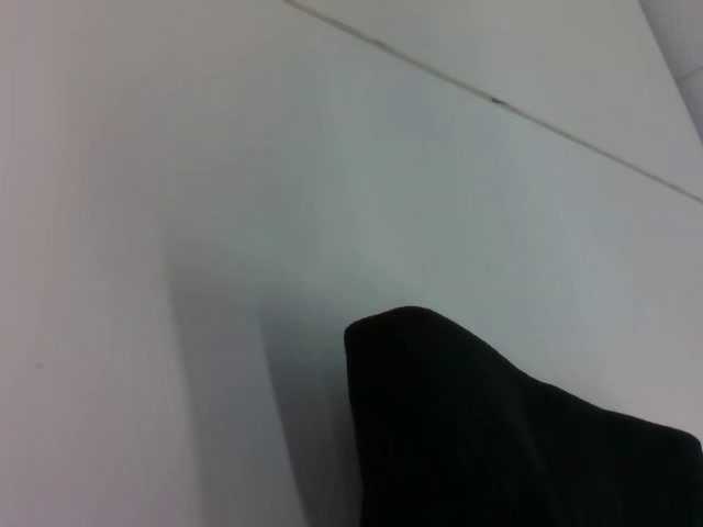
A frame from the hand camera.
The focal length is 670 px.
Input: Is the spot at (136, 93) more in the foreground than the spot at (177, 482)? Answer in JSON.
Output: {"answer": false}
Input: Need depth of the spot at (571, 168) from the camera. Use centimeters. Answer in JSON.
Output: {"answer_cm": 44.2}
Input: How far away from the viewer does the spot at (544, 304) sit? Use centimeters. Answer in JSON.
Output: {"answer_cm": 34.4}
Input: I'd like the distance from the camera to the spot at (566, 97). Use centimeters. Answer in JSON.
Output: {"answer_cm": 48.8}
Input: What distance separates the spot at (661, 85) from the camera? Use centimeters. Answer in JSON.
Output: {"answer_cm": 68.1}
Input: What depth would a depth sensor at the camera report for the spot at (654, 254)? Use centimeters. Answer in JSON.
Output: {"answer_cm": 48.0}
